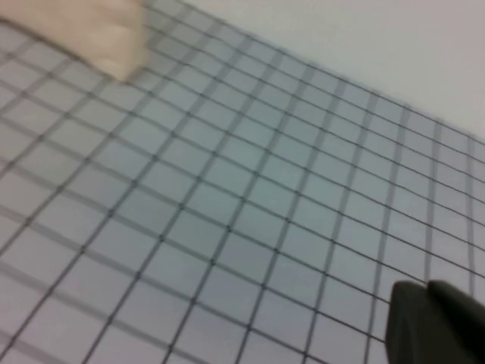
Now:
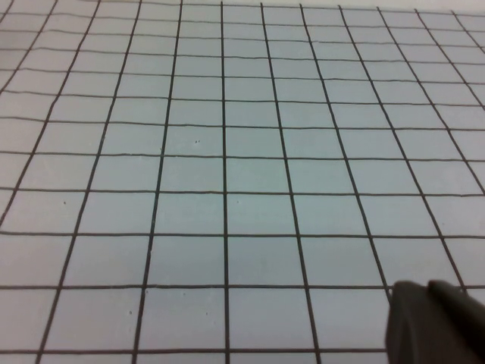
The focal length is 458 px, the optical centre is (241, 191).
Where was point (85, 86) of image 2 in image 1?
[211, 116]
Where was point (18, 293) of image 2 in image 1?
[115, 267]
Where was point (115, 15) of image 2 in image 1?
[255, 58]
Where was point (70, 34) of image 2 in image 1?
[214, 62]
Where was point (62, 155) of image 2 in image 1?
[176, 169]
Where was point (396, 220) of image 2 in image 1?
hidden
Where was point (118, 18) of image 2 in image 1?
[256, 62]
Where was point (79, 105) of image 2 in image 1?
[202, 130]
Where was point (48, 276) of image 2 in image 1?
[138, 263]
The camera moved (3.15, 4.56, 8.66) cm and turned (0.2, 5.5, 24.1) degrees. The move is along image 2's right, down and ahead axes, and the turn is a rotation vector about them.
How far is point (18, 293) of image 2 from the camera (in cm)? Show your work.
Same point in image 1: (115, 267)
Lens distortion: small
With the camera's turn undone = (115, 267) rotated by (-0.2, -5.5, -24.1) degrees = (112, 326)
Shift in x = 112 - 18 = 94 px
Pixels from centre = 112 - 241 = -129 px
Depth = (focal length · move right - pixels from centre · move ahead) / shift = (458 · 3.15 - (-129) · 8.66) / 94 = (1442.7 - (-1117.14)) / 94 = 2559.84 / 94 = 27.2 cm
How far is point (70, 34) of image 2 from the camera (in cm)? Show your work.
Same point in image 1: (214, 62)
Lens distortion: small
With the camera's turn undone = (214, 62) rotated by (-0.2, -5.5, -24.1) degrees = (120, 93)
Shift in y = 93 - 34 = 59 px
Pixels from centre = 93 - 191 = -98 px
Depth = (focal length · move down - pixels from centre · move ahead) / shift = (458 · 4.56 - (-98) · 8.66) / 59 = (2088.48 - (-848.68)) / 59 = 2937.16 / 59 = 49.8 cm
